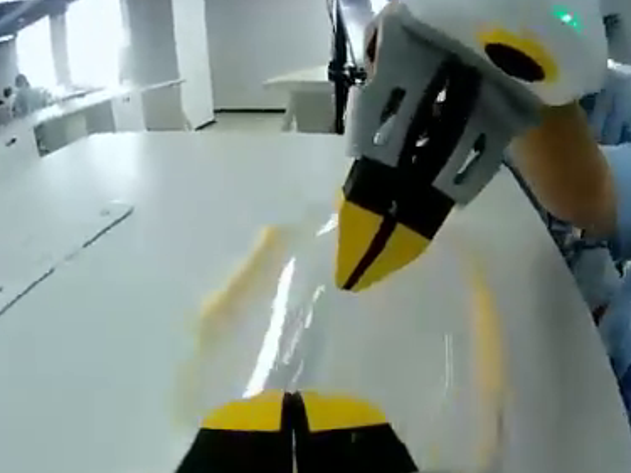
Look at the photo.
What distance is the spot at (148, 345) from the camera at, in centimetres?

24.8 centimeters

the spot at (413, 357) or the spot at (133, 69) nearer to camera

The spot at (413, 357)

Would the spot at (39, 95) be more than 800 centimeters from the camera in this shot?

No

